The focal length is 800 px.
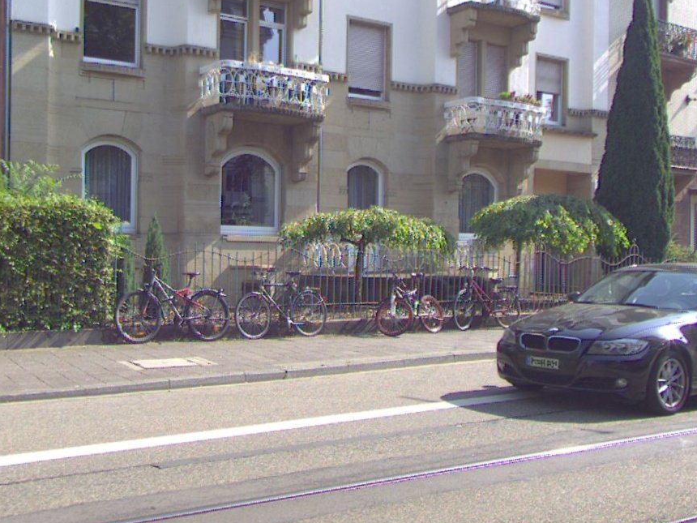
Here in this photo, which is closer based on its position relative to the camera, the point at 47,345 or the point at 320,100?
the point at 47,345

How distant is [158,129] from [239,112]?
76.4 inches

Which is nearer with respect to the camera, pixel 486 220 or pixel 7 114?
pixel 7 114

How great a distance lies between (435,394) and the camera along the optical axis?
8.52 meters

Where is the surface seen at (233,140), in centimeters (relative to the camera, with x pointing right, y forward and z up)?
(-277, 1888, 278)

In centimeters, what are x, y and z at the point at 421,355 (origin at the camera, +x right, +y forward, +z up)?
(96, 1144, -125)

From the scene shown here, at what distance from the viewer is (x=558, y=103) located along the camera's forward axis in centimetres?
2702

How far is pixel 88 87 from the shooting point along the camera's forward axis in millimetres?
16804

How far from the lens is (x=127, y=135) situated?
57.3ft

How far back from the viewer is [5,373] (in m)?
8.30

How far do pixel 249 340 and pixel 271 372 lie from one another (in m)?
1.92

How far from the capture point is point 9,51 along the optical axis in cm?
1547

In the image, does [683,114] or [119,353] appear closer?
[119,353]

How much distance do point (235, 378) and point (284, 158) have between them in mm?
11143

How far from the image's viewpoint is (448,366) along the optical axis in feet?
34.8

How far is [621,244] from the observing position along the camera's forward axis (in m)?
19.8

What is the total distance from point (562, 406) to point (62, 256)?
6.60 m

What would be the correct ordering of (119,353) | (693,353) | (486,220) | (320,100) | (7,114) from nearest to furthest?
(693,353)
(119,353)
(7,114)
(486,220)
(320,100)

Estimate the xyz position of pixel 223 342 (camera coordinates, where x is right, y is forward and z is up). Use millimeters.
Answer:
(-1794, 11262, -1106)

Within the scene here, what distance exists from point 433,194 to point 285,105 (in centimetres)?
615

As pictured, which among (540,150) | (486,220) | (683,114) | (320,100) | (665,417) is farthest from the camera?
(683,114)

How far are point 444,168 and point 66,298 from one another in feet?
47.2

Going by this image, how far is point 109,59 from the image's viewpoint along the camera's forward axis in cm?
1719
